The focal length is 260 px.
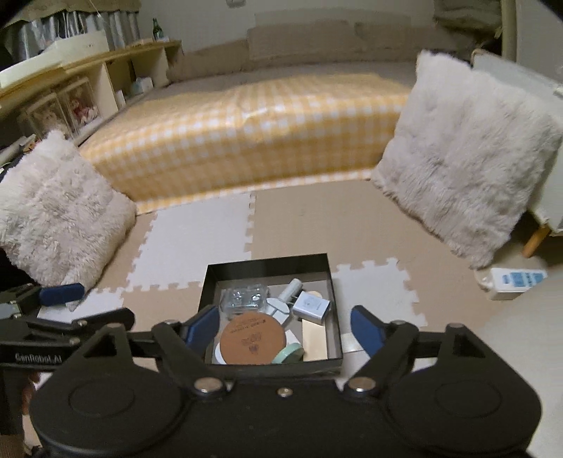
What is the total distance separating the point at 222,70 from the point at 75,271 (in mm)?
1386

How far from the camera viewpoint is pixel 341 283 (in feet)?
1.46

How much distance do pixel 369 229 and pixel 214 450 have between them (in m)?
0.53

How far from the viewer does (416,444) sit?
35 mm

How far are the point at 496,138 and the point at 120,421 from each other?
0.52 m

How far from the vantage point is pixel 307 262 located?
0.42m

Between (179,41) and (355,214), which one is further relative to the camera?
(179,41)

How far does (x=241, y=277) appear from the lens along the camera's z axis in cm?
44.3

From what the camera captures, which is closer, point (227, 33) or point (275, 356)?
point (275, 356)

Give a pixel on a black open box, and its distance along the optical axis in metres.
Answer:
(267, 262), 0.418 metres

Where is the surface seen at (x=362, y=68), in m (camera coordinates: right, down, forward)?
(0.424, -0.995, 1.197)

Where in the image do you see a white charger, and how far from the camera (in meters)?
(311,306), 0.374 meters

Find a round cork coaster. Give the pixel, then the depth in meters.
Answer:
[251, 339], 0.355 meters

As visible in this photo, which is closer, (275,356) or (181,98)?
(275,356)

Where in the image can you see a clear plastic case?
(244, 297)

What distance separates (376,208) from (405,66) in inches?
50.21

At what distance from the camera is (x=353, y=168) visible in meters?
0.66

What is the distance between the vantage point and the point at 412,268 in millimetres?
443

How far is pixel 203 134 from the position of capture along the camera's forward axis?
53.7 centimetres

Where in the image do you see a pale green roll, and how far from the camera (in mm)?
(288, 353), 311 mm

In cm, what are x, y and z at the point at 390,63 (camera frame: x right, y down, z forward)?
(62.6, -109.9, 122.9)

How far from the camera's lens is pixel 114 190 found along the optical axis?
630 millimetres

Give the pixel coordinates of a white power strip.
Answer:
(515, 280)
